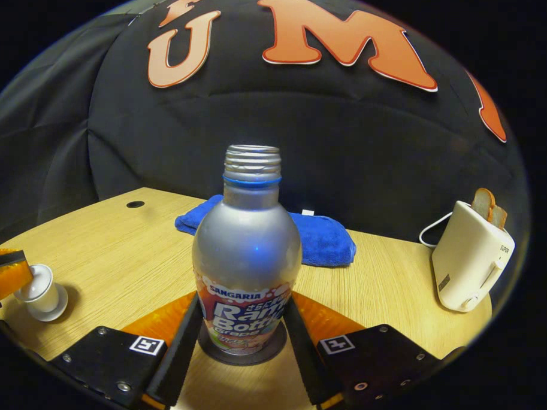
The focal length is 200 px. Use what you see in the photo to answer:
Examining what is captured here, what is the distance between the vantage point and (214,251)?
77mm

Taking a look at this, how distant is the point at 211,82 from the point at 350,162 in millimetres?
337

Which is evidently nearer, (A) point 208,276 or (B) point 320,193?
(A) point 208,276

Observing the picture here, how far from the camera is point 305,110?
29.9 cm

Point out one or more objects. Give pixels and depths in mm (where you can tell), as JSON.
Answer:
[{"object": "round dark coaster", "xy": [215, 355], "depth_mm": 110}, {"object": "water bottle", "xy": [246, 256]}, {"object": "white teacup", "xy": [44, 295]}, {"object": "folded blue towel", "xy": [329, 241], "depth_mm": 287}, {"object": "tabletop", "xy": [125, 250], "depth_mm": 225}, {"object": "cream toaster", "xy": [470, 262]}]

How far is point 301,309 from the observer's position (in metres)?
0.11

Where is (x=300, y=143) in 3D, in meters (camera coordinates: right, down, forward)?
(0.053, -0.127, 0.335)

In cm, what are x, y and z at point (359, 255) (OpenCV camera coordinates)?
(15.4, 9.6, 30.2)

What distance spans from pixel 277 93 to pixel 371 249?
36.7 cm

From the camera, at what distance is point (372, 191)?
33.1cm

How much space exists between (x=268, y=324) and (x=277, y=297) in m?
0.04

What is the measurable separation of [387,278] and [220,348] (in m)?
0.26

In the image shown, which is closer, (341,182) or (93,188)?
(341,182)

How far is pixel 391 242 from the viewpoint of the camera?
13.69 inches

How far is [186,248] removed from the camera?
25.9 centimetres

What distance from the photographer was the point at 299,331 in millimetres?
90

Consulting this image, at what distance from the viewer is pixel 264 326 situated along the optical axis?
0.10m
